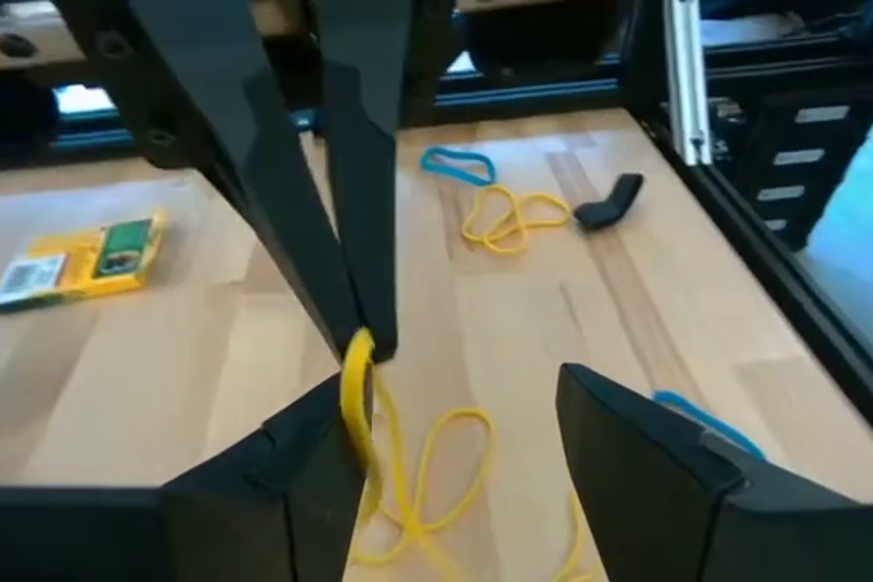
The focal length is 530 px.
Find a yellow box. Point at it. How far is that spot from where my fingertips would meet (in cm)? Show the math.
Where the fingertips would meet: pixel (463, 387), depth ~ 11.0 cm
Yellow box: pixel (89, 264), depth ~ 37.0 cm
Forward = object depth - fingertip depth = 37.0 - 11.0 = 26.0 cm
Right of the fingertips ~ -24.2 cm
Down from the fingertips ~ -4.2 cm
Distance = sqrt(forward**2 + right**2 + down**2) = sqrt(26.0**2 + (-24.2)**2 + (-4.2)**2) = 35.8 cm
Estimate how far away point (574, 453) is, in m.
0.095
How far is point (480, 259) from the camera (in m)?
0.356
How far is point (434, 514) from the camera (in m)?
0.236
